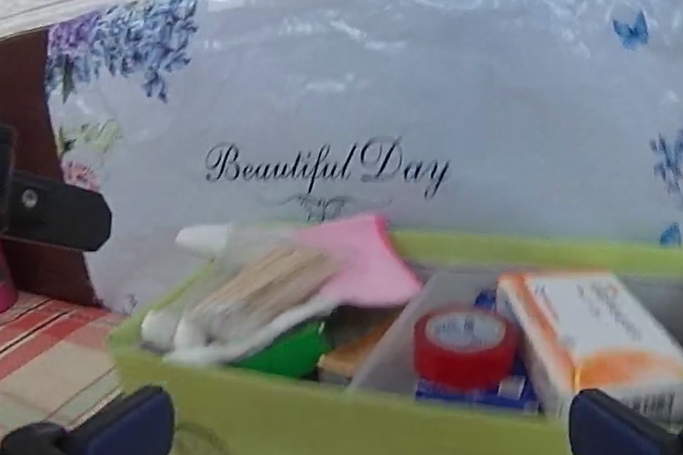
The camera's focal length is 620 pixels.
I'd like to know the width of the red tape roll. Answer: 46 mm
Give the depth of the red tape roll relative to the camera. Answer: 259 mm from the camera.
